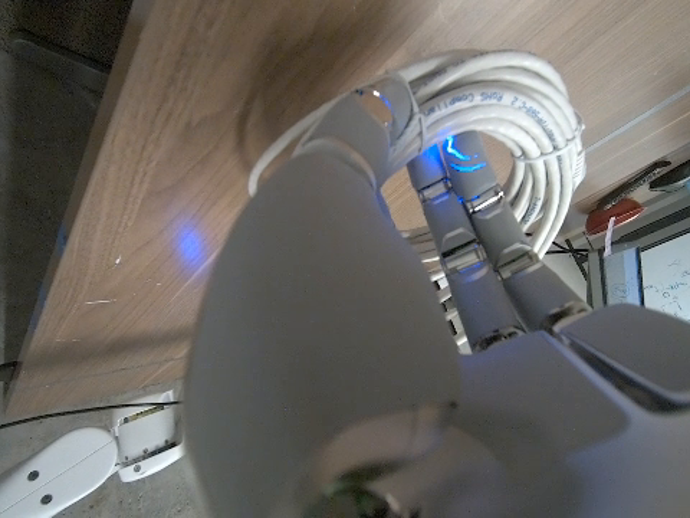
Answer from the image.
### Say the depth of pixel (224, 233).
295 mm

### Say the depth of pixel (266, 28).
153 mm

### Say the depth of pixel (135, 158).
193 mm

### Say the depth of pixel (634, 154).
491 mm

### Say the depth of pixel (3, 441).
605 mm

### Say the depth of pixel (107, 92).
176 mm

